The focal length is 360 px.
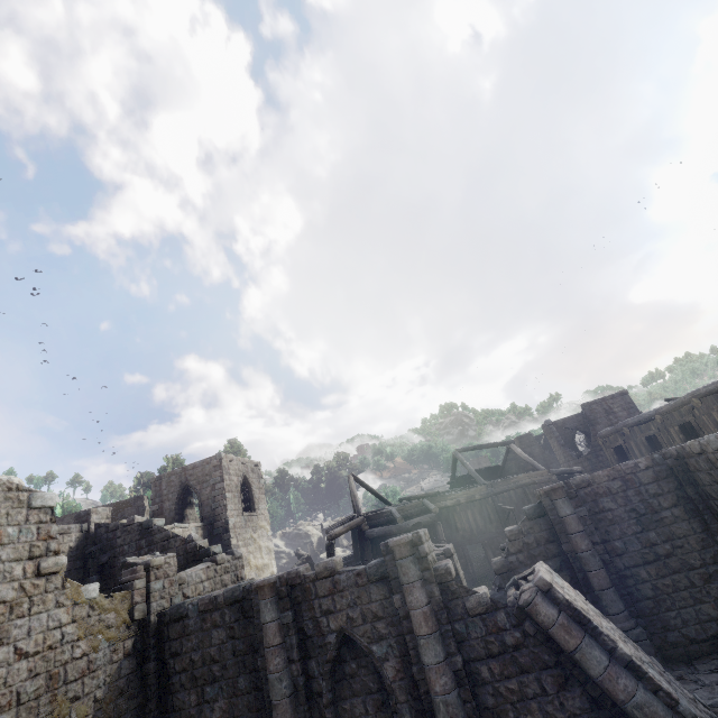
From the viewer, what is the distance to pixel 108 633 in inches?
446

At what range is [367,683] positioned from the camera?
10266mm

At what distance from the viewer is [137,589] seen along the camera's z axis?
12.6 m

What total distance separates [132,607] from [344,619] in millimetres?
7456

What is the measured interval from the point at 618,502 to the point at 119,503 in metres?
34.8

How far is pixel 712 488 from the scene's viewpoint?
1180 cm

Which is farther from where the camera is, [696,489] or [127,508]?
[127,508]

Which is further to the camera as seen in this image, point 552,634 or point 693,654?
point 693,654

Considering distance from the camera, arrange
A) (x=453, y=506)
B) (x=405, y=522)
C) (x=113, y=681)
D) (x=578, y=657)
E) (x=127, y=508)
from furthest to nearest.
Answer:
(x=127, y=508), (x=453, y=506), (x=405, y=522), (x=113, y=681), (x=578, y=657)

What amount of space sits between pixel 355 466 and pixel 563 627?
65489mm

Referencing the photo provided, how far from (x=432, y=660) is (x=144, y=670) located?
968cm

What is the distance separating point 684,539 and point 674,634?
307 cm

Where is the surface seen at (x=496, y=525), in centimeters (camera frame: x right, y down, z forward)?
(927, 1123, 2420)

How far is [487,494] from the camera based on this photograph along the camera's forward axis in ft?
81.9

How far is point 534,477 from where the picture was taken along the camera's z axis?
2556 cm

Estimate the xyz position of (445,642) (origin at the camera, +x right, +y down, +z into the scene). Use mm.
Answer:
(2323, 7570, 9594)

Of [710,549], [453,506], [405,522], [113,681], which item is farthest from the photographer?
[453,506]

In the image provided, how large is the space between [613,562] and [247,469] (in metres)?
24.7

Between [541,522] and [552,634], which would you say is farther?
[541,522]

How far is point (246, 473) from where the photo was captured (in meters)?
29.0

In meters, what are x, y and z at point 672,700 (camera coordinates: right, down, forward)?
(6.92, 7.54, 7.93)

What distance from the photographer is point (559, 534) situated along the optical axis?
1370 cm

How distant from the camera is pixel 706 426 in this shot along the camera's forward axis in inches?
646
